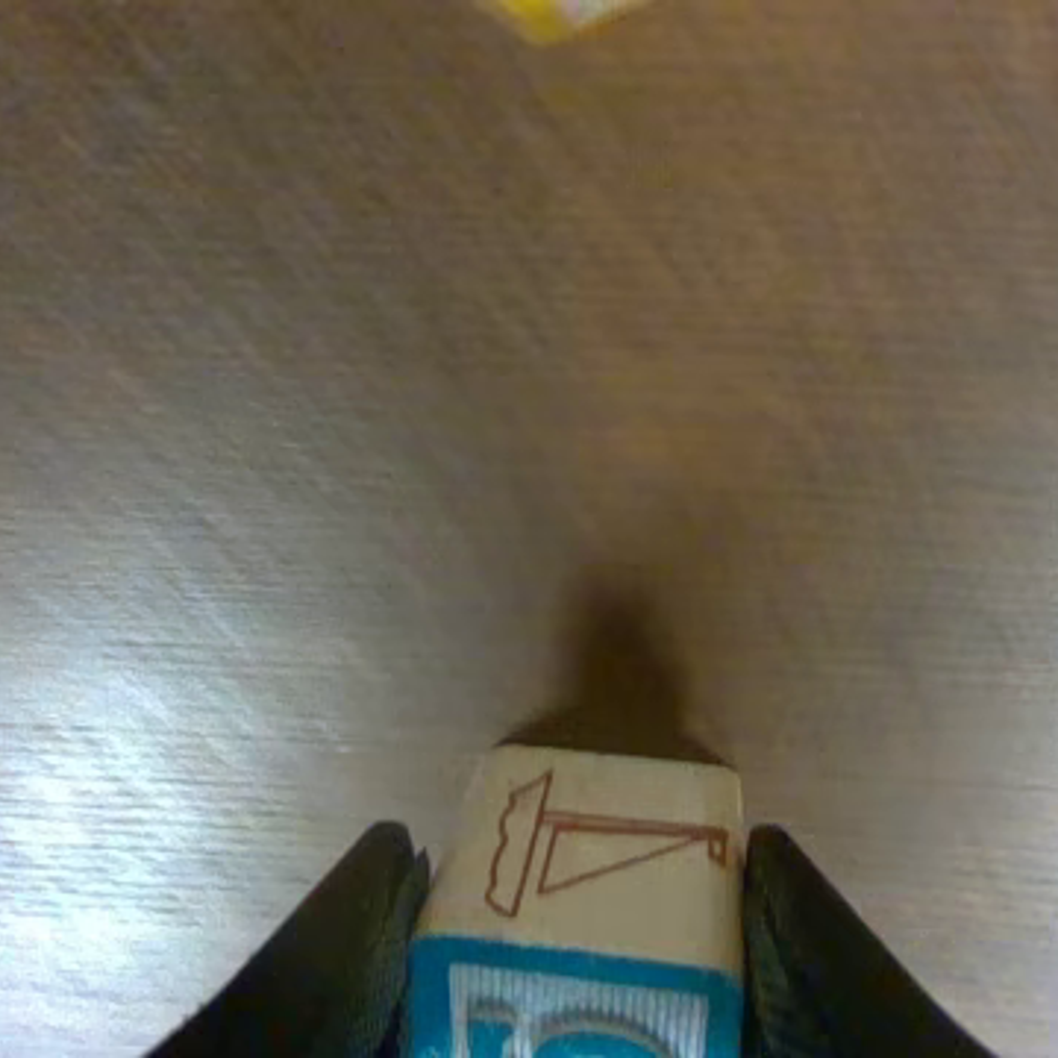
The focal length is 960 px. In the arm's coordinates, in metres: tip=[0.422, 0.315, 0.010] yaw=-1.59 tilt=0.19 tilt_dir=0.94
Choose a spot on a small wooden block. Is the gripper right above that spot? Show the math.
Small wooden block: pixel (574, 953)
Where the gripper would land: (568, 875)
Gap right in the image ≈ 0.003 m
Gap up in the image ≈ 0.003 m
Image right, in the arm's axes = (cos(yaw), sin(yaw)) = (cos(-1.59), sin(-1.59)) = (-0.019, -1.000)
Image up, in the arm's axes = (-sin(yaw), cos(yaw)) = (1.000, -0.019)
Move = gap right * image right + gap up * image up = 0.003 * (-0.019, -1.000) + 0.003 * (1.000, -0.019) = (0.003, -0.003) m
Goal = tip + move = (0.422, 0.315) + (0.003, -0.003) = (0.425, 0.312) m
Length of the move = sqrt(0.003^2 + (-0.003)^2) = 0.004 m
Lined up (within 0.02 m)? 0.004 < 0.02, so yes
